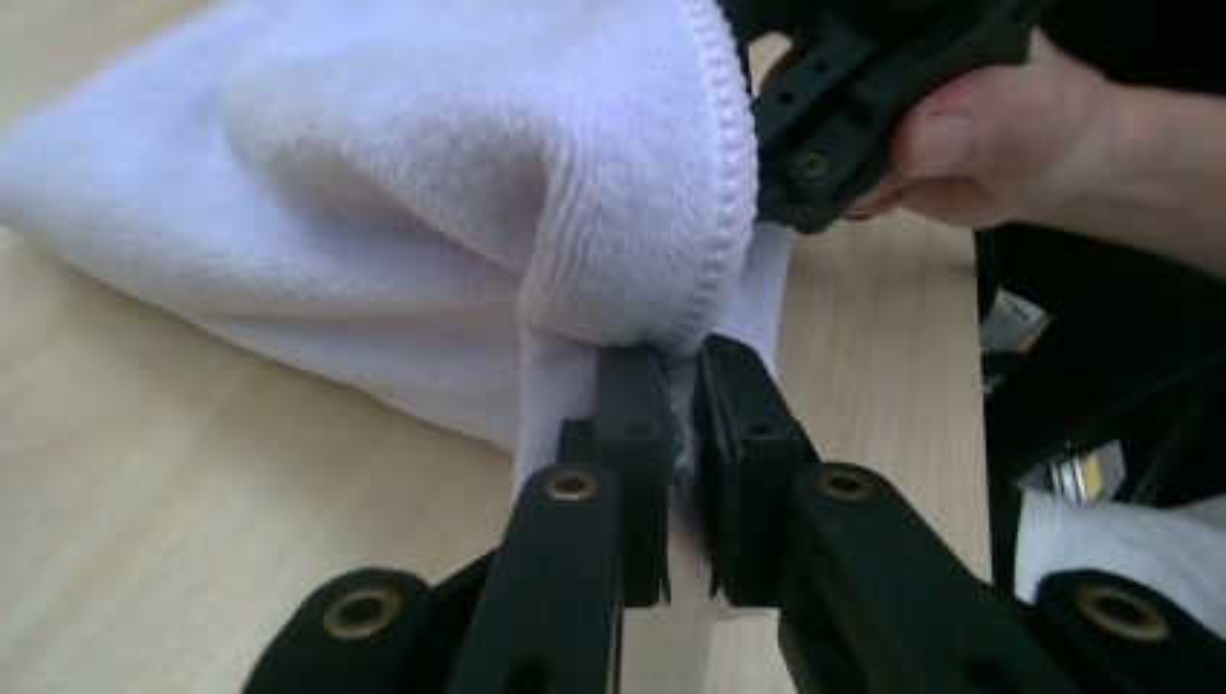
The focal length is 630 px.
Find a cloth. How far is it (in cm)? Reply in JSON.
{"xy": [435, 186], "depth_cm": 9.9}
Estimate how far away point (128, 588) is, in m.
0.128
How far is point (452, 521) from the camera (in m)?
0.159
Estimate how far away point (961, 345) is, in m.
0.279
